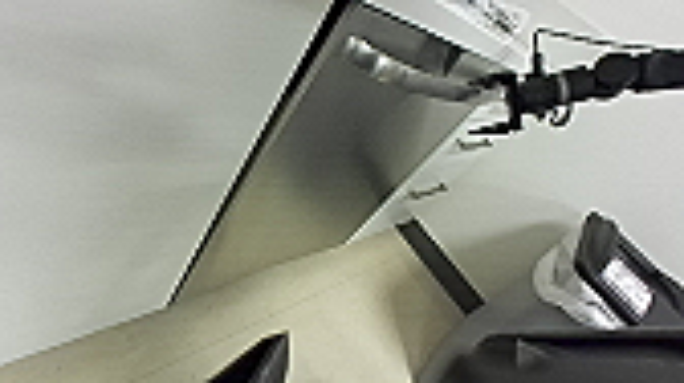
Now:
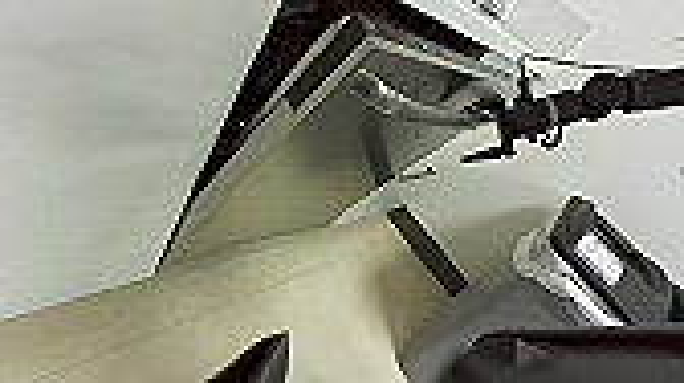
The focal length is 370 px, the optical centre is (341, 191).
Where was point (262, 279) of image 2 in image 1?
[275, 302]
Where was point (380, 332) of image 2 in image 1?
[395, 353]
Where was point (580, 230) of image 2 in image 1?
[605, 255]
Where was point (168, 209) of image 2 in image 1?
[185, 243]
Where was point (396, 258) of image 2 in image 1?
[410, 276]
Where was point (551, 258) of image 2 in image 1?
[577, 285]
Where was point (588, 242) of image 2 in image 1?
[615, 268]
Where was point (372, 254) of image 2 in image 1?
[384, 271]
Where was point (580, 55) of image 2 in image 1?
hidden
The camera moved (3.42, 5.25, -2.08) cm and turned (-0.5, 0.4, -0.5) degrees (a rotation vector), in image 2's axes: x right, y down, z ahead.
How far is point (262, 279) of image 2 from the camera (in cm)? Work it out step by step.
Same point in image 1: (275, 302)
Lens distortion: small
Corrected for the turn = (275, 302) rotated by (0.5, -0.4, 0.5) degrees = (272, 298)
Parallax in y = 298 - 279 = 19 px
Pixels from centre = 298 - 191 = 107 px
Depth = (focal length * move down - pixels from centre * move ahead) / parallax = (370 * 5.25 - 107 * (-2.08)) / 19 = (1942.5 - (-222.56)) / 19 = 2165.06 / 19 = 114.0 cm
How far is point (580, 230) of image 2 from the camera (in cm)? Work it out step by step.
Same point in image 1: (605, 255)
Lens distortion: small
Corrected for the turn = (605, 255) rotated by (0.5, -0.4, 0.5) degrees = (600, 254)
Parallax in y = 254 - 230 = 24 px
Pixels from centre = 254 - 191 = 63 px
Depth = (focal length * move down - pixels from centre * move ahead) / parallax = (370 * 5.25 - 63 * (-2.08)) / 24 = (1942.5 - (-131.04)) / 24 = 2073.54 / 24 = 86.4 cm
